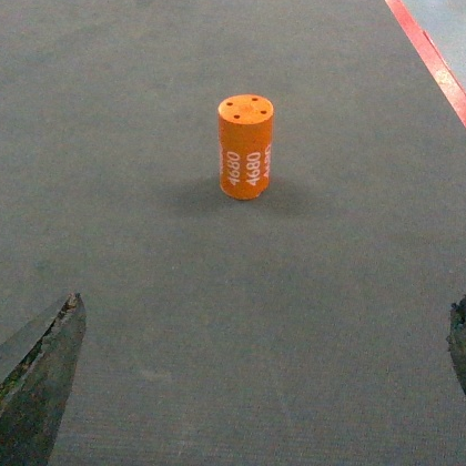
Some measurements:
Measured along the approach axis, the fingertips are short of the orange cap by 26.4 cm.
